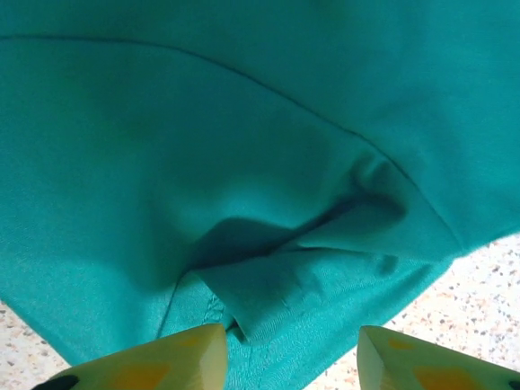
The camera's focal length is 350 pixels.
Q1. How far left/right must the TCP travel to sit in line with the teal cloth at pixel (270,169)? I need it in cm. Format: JSON Use signs: + is right.
A1. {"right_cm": -0.7}

Q2. Tell me the along-axis distance from the gripper's tips to the teal cloth. I need it in cm. Format: JSON
A2. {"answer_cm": 3.2}

Q3. What's the image-vertical offset of the teal cloth from the gripper's line in the wrist camera? I need it in cm. Format: JSON Count up as positive.
A3. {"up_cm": 3.7}

